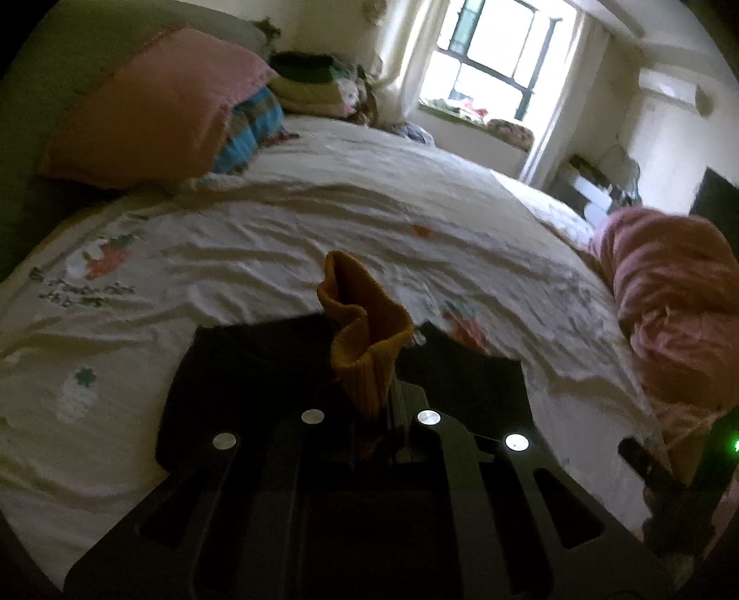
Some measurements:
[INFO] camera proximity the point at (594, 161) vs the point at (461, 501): point at (461, 501)
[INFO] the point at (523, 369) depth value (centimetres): 38.2
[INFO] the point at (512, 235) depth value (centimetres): 76.1
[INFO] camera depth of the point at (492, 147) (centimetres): 236.6
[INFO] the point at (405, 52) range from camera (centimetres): 171.1
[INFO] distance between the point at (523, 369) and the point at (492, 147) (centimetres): 272.1
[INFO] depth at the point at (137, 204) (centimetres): 39.7
